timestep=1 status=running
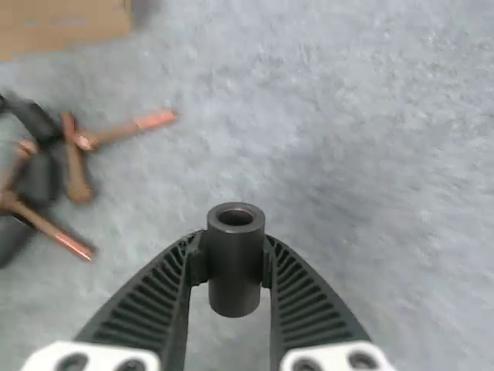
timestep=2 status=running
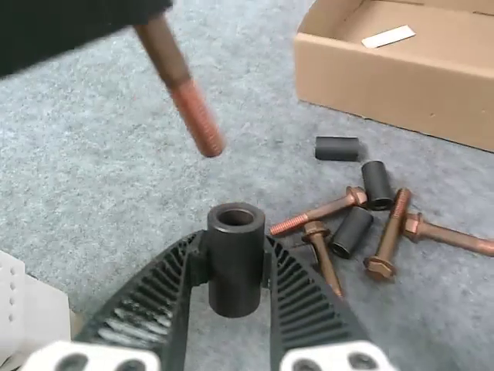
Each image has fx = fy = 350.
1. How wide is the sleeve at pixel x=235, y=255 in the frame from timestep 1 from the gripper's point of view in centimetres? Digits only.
2.1
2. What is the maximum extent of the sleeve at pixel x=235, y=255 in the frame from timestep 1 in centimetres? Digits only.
4.3
